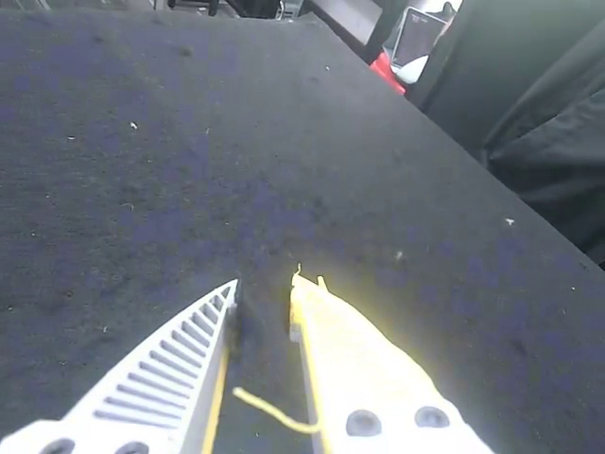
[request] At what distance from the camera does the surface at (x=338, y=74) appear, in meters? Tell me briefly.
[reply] Looks like 0.478 m.
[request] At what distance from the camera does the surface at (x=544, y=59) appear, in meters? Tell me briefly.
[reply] Looks like 0.518 m.
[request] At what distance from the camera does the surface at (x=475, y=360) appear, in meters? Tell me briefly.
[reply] Looks like 0.272 m.
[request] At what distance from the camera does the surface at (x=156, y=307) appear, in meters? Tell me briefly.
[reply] Looks like 0.221 m.
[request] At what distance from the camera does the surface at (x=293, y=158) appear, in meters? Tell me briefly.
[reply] Looks like 0.346 m.
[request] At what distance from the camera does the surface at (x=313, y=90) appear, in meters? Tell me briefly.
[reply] Looks like 0.434 m.
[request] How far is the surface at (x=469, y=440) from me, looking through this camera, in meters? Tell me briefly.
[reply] Close to 0.074 m.
